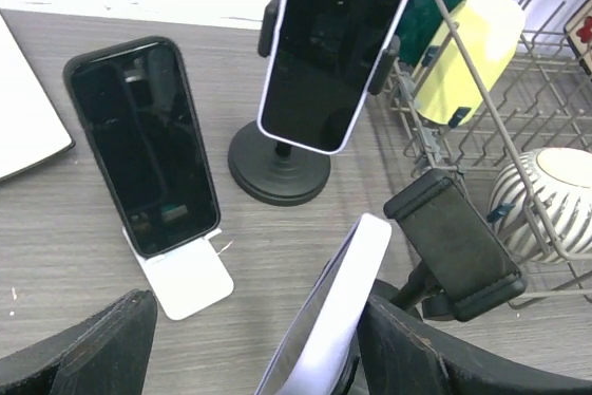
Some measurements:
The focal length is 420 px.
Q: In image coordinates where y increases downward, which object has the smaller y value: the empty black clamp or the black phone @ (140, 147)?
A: the black phone
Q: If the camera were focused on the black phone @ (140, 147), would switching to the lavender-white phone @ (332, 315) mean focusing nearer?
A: yes
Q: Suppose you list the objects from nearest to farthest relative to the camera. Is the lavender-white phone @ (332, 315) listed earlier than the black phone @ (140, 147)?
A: yes
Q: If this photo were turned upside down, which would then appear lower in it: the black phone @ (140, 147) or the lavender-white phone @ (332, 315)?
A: the black phone
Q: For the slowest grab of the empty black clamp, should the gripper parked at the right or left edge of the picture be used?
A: left
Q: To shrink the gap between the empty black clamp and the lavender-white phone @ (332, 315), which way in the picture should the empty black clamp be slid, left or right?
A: left
